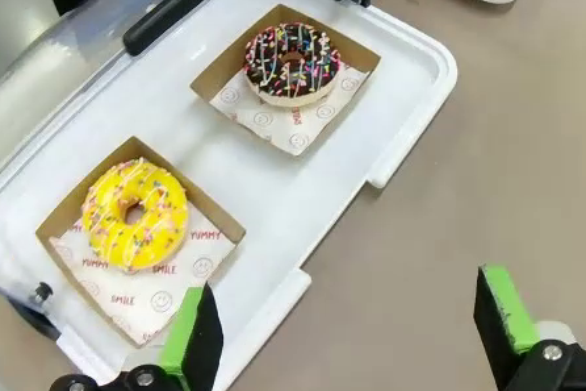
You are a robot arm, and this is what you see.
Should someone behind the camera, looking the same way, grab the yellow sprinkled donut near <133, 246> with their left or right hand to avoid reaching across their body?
left
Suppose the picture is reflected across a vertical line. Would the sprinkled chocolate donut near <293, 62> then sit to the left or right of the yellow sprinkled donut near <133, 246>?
left
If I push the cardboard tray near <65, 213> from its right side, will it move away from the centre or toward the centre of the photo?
away from the centre
